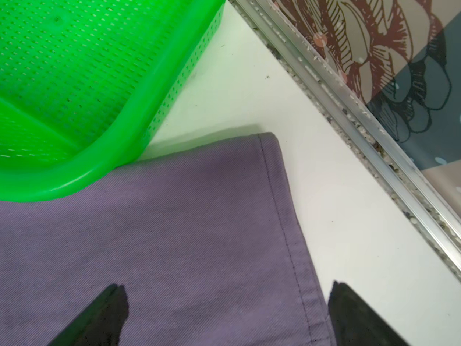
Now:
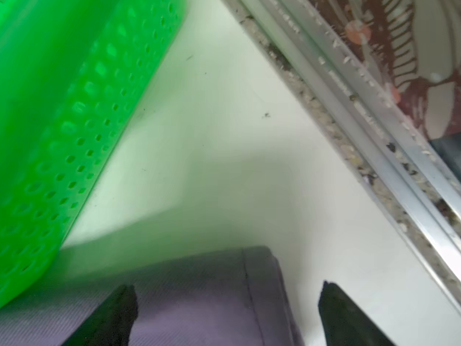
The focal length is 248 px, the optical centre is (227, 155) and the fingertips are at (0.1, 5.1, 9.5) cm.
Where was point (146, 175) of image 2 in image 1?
[197, 108]
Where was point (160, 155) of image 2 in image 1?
[205, 98]
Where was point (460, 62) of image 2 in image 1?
[369, 49]
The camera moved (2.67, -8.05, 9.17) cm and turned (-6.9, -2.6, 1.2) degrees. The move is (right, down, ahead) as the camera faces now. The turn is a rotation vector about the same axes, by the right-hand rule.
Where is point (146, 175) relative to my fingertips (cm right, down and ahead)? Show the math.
In image 1: (197, 108)
Lens distortion: small
Without the rotation = (197, 108) rotated by (6.9, 2.6, -1.2) degrees = (206, 77)
Shift in y = 77 - 175 = -98 px
Pixels from centre = 77 - 155 = -78 px
Depth = (focal length * move down - pixels from centre * move ahead) / shift = (248 * (-8.05) - (-78) * 9.17) / (-98) = (-1996.4 - (-715.26)) / (-98) = -1281.14 / (-98) = 13.1 cm
Right of the camera ≈ -4.2 cm
Down from the camera ≈ 0.9 cm
Offset = (right, down, depth) - fingertips = (-4.2, 0.9, 13.1) - (0.1, 5.1, 9.5) = (-4.3, -4.2, 3.6) cm
If I closed now, would that point be between the fingertips? no
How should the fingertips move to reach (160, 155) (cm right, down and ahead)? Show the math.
In image 1: (205, 98)
Lens distortion: small
Without the rotation = (205, 98) rotated by (6.9, 2.6, -1.2) degrees = (214, 66)
Shift in y = 66 - 155 = -89 px
Pixels from centre = 66 - 155 = -89 px
Depth = (focal length * move down - pixels from centre * move ahead) / shift = (248 * (-8.05) - (-89) * 9.17) / (-89) = (-1996.4 - (-816.13)) / (-89) = -1180.27 / (-89) = 13.3 cm
Right of the camera = (x - centre x) * depth / focal length = (160 - 227) * 13.3 / 248 = -3.6 cm
Down from the camera = (y - centre y) * depth / focal length = (155 - 155) * 13.3 / 248 = 0.0 cm
Offset = (right, down, depth) - fingertips = (-3.6, 0.0, 13.3) - (0.1, 5.1, 9.5) = (-3.7, -5.1, 3.8) cm
If I closed now, would that point be between the fingertips? no
